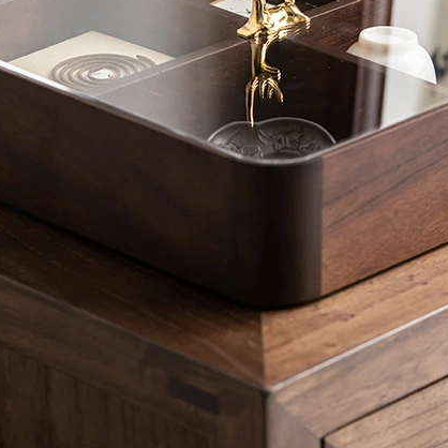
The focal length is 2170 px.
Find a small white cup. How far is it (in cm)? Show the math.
Position in the image: (396, 50)
Endpoints: (360, 35), (436, 74)
Size in the image = sqrt((436 - 360)^2 + (74 - 35)^2) = 85 px
Actual size: about 4.3 cm
Distance from the camera = focal length * actual size / size in the image = 2170 * 4.3 / 85 = 109.8 cm
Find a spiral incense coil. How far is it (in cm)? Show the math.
Position in the image: (98, 69)
Endpoints: (50, 75), (153, 62)
Size in the image = sqrt((153 - 50)^2 + (75 - 62)^2) = 104 px
Actual size: about 5.1 cm
Distance from the camera = focal length * actual size / size in the image = 2170 * 5.1 / 104 = 106.4 cm
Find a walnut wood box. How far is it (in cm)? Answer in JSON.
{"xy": [187, 95], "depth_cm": 104.7}
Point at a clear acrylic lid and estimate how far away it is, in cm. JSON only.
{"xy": [268, 79], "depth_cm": 107.1}
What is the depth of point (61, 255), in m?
1.034
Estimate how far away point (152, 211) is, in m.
1.010
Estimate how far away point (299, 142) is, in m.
1.022
